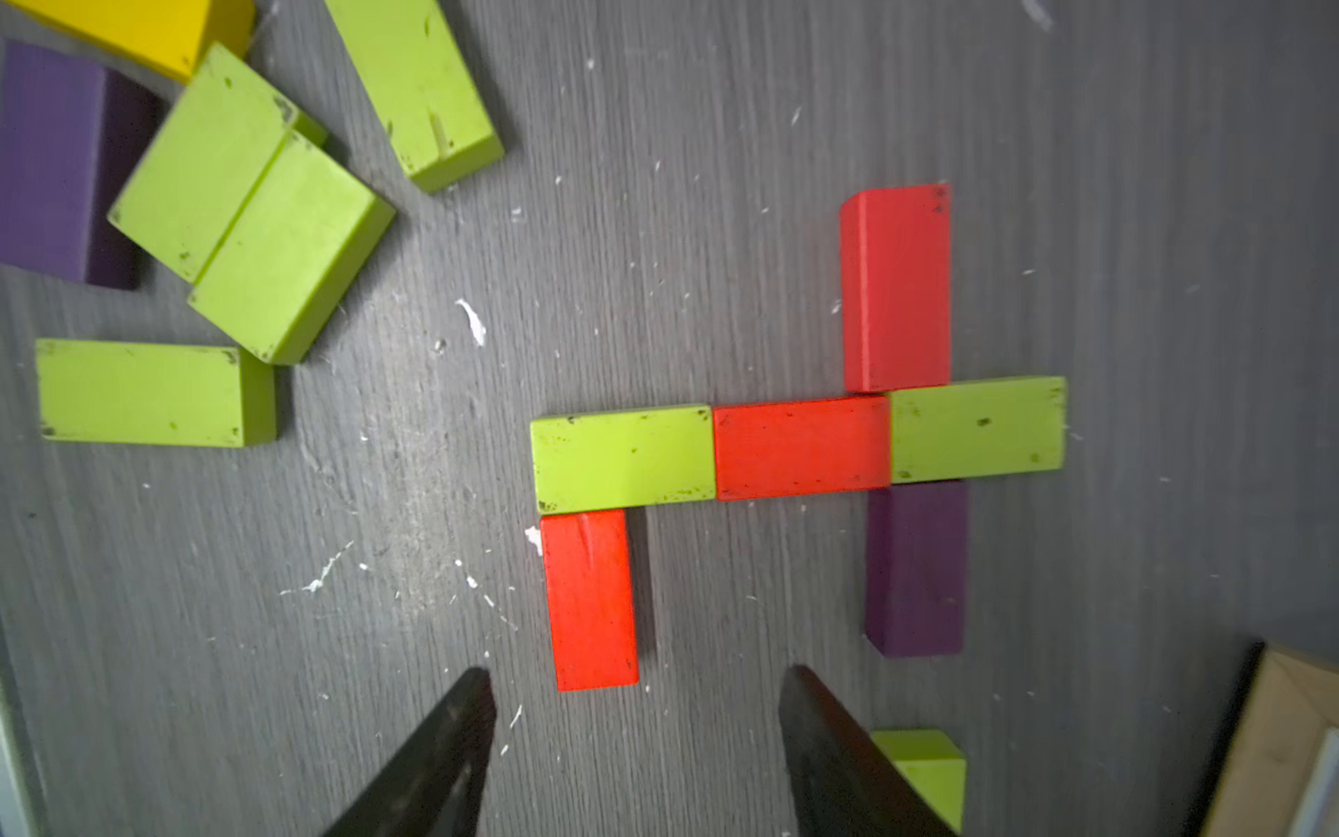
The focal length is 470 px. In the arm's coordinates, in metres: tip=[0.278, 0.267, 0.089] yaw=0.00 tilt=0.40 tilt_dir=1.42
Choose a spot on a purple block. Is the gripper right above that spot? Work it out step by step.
Purple block: pixel (916, 569)
Where the gripper would land: (636, 570)
Offset right in the image: about 0.094 m
Offset up in the image: about 0.001 m
Image right, in the arm's axes = (cos(yaw), sin(yaw)) = (cos(0.00), sin(0.00)) = (1.000, 0.000)
Image up, in the arm's axes = (-sin(yaw), cos(yaw)) = (0.000, 1.000)
Move = offset right * image right + offset up * image up = 0.094 * (1.000, 0.000) + 0.001 * (0.000, 1.000) = (0.094, 0.001) m
New position = tip + move = (0.278, 0.267) + (0.094, 0.001) = (0.372, 0.268) m
Length of the move = sqrt(0.094^2 + 0.001^2) = 0.094 m
Lined up (within 0.02 m)? 0.094 >= 0.02, so no
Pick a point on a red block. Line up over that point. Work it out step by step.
Red block: pixel (896, 287)
Where the gripper would land: (636, 570)
Offset right in the image: about 0.082 m
Offset up in the image: about 0.087 m
Image right, in the arm's axes = (cos(yaw), sin(yaw)) = (cos(0.00), sin(0.00)) = (1.000, 0.000)
Image up, in the arm's axes = (-sin(yaw), cos(yaw)) = (0.000, 1.000)
Move = offset right * image right + offset up * image up = 0.082 * (1.000, 0.000) + 0.087 * (0.000, 1.000) = (0.082, 0.087) m
New position = tip + move = (0.278, 0.267) + (0.082, 0.087) = (0.360, 0.354) m
Length of the move = sqrt(0.082^2 + 0.087^2) = 0.120 m
Already lined up (within 0.02 m)? 0.120 >= 0.02, so no
